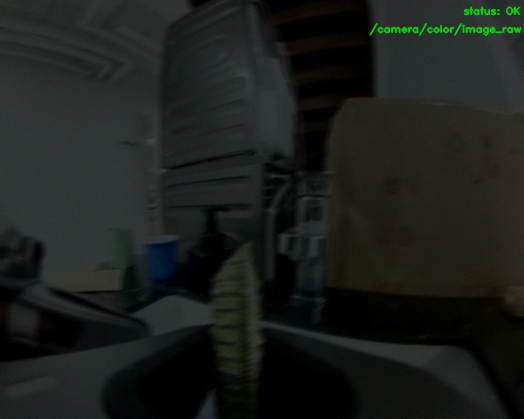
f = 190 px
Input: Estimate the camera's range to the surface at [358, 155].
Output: About 26.4 centimetres.
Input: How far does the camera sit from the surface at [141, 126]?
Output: 206.7 centimetres or so.
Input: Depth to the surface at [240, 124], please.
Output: That's 61.3 centimetres.
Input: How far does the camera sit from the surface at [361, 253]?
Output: 28.0 centimetres, roughly.
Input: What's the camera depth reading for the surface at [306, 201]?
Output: Estimated at 24.7 centimetres.
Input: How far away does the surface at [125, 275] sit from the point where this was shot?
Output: Its depth is about 30.6 centimetres.
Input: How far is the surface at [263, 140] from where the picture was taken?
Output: 62.9 centimetres.
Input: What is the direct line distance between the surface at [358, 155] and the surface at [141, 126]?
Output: It comes to 266.9 centimetres.
